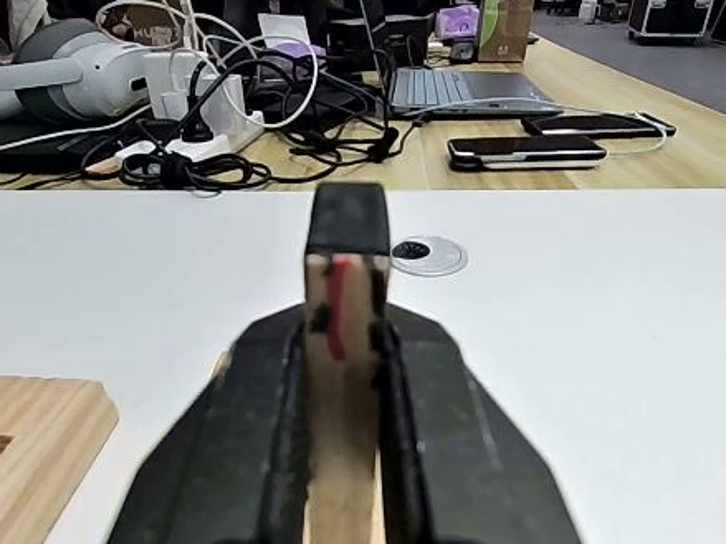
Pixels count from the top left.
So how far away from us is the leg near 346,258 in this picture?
0.072 meters

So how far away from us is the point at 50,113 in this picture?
0.575 meters

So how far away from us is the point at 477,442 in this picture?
0.061 meters

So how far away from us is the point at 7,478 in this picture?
0.153 meters

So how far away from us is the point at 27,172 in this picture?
0.512 meters

